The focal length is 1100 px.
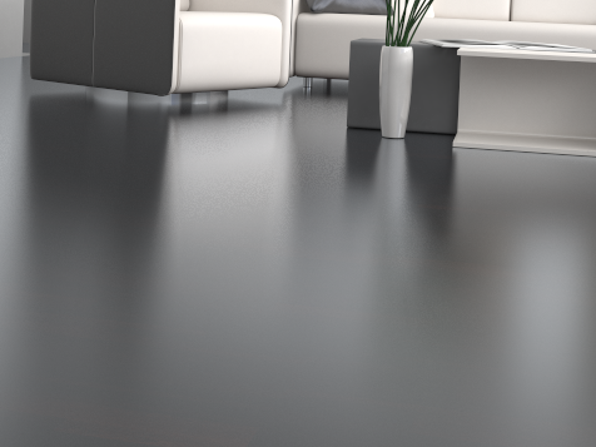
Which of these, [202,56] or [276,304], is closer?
[276,304]

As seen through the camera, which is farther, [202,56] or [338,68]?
[338,68]

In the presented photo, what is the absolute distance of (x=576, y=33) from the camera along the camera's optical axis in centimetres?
521

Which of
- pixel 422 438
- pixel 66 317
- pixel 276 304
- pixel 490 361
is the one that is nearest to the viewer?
pixel 422 438

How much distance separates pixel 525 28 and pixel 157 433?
4356 mm

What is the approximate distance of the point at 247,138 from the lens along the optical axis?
3.60 m

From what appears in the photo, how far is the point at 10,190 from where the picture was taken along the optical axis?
8.36 ft

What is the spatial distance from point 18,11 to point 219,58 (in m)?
2.84

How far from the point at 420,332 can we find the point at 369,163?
158cm

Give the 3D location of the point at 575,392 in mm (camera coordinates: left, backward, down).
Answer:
(-343, -1426, 204)

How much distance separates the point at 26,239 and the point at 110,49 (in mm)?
2533

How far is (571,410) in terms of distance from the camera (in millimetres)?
1368

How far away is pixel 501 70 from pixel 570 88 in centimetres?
24

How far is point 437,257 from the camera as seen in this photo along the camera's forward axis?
2.09 meters

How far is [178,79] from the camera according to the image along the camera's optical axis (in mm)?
4367

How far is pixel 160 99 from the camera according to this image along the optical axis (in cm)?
459

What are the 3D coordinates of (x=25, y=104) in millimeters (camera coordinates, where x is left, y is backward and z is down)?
(1061, -4285, -459)

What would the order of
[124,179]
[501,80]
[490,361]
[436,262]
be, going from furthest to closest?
[501,80] → [124,179] → [436,262] → [490,361]

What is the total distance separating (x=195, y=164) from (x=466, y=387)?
1712mm

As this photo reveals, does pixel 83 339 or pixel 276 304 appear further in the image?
pixel 276 304

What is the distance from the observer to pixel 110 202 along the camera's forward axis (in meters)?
2.47

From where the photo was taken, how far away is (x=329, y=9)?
5499 mm

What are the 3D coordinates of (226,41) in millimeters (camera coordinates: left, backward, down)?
(300, -4527, -747)
